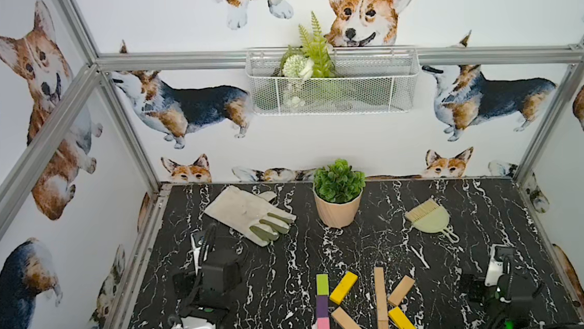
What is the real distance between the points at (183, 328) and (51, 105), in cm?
56.9
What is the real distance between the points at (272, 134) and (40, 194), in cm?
59.4
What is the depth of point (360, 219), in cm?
114.5
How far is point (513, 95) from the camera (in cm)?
106.0
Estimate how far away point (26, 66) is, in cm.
73.2
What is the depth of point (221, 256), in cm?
71.2
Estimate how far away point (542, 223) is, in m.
1.185
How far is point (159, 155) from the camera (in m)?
1.190
